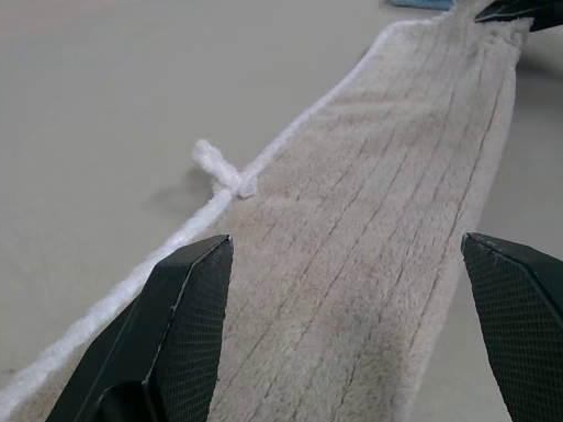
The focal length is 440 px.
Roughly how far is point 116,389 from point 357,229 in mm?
129

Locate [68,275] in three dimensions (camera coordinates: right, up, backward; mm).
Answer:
(-90, -28, -189)

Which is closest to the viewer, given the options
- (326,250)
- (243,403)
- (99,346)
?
(99,346)

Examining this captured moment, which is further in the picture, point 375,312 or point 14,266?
point 14,266

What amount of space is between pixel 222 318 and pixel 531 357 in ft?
0.203

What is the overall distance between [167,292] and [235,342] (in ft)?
0.235

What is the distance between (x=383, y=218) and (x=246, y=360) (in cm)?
8.3

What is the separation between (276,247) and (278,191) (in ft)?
0.128

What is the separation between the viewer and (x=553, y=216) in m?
0.187

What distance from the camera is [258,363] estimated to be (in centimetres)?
13.3

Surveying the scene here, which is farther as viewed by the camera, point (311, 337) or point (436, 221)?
point (436, 221)

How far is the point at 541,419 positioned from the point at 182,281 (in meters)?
0.064

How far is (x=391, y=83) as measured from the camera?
28.5 centimetres

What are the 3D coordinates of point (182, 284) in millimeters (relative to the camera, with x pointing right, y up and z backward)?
(-16, -12, -74)

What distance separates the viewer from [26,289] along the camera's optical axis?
18.6 centimetres

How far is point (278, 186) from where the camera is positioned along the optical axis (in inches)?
8.09

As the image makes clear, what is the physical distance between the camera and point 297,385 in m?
0.127

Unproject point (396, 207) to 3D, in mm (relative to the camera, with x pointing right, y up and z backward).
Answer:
(50, 1, -186)

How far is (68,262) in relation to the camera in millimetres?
196

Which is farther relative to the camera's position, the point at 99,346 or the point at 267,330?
the point at 267,330

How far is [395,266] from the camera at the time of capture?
0.519 ft

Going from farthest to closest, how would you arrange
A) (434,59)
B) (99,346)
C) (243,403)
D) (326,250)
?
1. (434,59)
2. (326,250)
3. (243,403)
4. (99,346)

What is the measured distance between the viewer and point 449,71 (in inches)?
11.37
